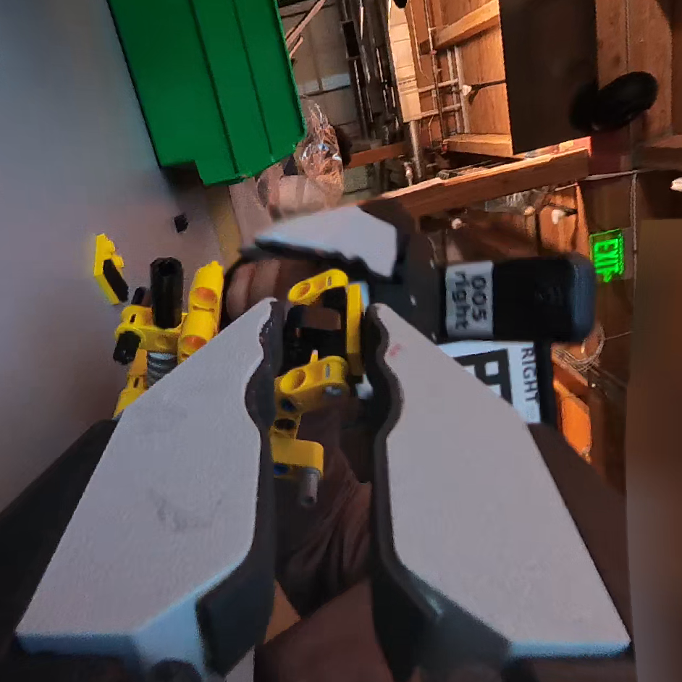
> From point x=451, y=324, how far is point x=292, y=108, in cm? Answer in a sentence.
The actual distance between point x=451, y=324 and point x=292, y=108 is close to 18.0 cm.
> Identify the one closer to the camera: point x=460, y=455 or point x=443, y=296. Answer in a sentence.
When point x=460, y=455 and point x=443, y=296 are compared by distance to the camera, the closer is point x=460, y=455.
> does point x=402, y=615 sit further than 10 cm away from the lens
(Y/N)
N
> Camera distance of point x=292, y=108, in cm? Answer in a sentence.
The distance between the lens and point x=292, y=108 is 38.8 cm.
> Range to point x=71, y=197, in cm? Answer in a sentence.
Point x=71, y=197 has a depth from the camera of 21.2 cm.
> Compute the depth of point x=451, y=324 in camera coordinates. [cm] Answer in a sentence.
The estimated depth of point x=451, y=324 from the camera is 33.2 cm.
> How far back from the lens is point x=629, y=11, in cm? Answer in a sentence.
Seen from the camera, point x=629, y=11 lies at a depth of 370.0 cm.
